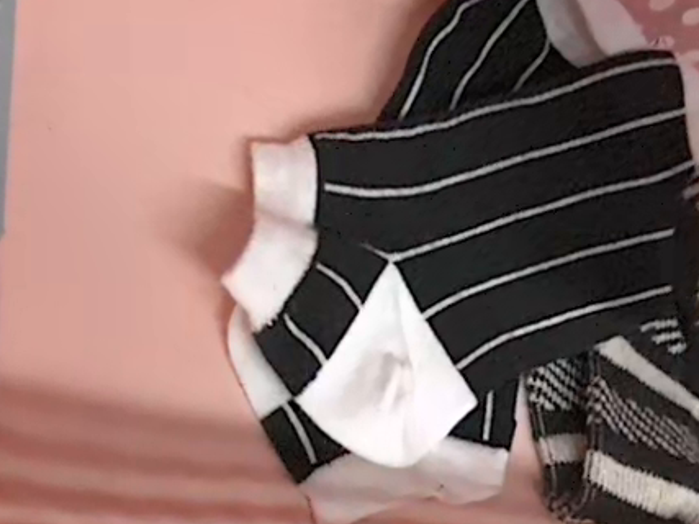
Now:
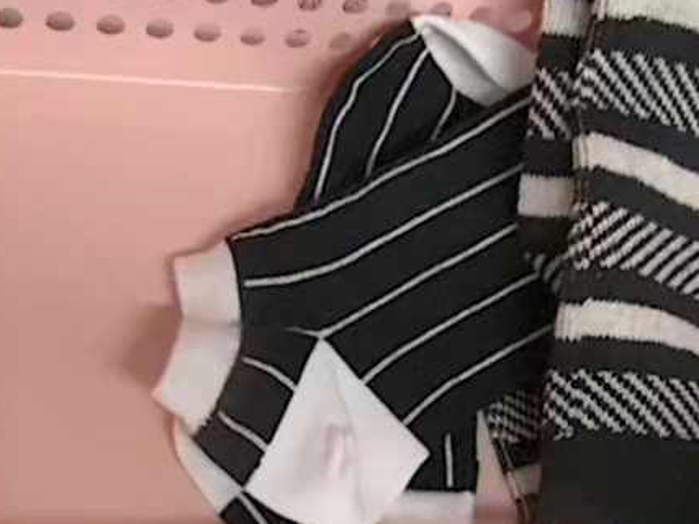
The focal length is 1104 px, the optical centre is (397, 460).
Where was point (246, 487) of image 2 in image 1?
[296, 398]
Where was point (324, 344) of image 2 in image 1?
[394, 269]
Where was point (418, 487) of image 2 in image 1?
[459, 434]
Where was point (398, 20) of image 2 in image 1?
out of view
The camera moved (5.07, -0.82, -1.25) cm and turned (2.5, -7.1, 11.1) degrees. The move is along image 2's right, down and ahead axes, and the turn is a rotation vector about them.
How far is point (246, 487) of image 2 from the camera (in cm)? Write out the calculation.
Match in image 1: (296, 398)
Lens distortion: small
Without the rotation = (296, 398) rotated by (-2.5, 7.1, -11.1) degrees = (427, 453)
Disparity in x = 427 - 246 = 181 px
Pixels from centre = 427 - 397 = 30 px
Depth = (focal length * move right - pixels from centre * move ahead) / disparity = (1104 * 5.07 - 30 * (-1.25)) / 181 = (5597.28 - (-37.5)) / 181 = 5634.78 / 181 = 31.1 cm
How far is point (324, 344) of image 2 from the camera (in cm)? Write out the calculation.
Match in image 1: (394, 269)
Lens distortion: small, but non-square pixels can throw off triangulation
Depth ~ 32.7 cm
